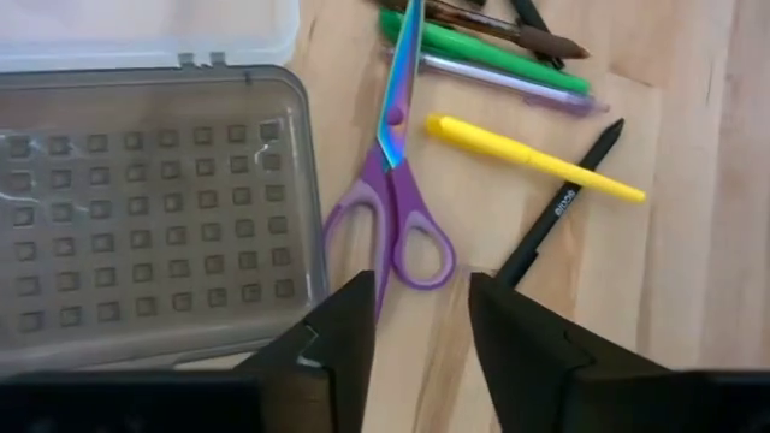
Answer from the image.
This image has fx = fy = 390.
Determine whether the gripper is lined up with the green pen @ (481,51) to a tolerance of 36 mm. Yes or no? No.
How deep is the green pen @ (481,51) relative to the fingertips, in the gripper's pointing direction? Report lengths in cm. 15.2 cm more.
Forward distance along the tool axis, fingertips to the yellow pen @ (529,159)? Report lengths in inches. 5.0 in or so.
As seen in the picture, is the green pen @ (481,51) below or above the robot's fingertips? The green pen @ (481,51) appears above the robot's fingertips in the picture.
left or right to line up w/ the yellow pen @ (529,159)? Looks like right.
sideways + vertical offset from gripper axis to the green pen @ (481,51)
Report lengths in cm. It's 4.4 cm to the right and 7.1 cm up in the gripper's frame.
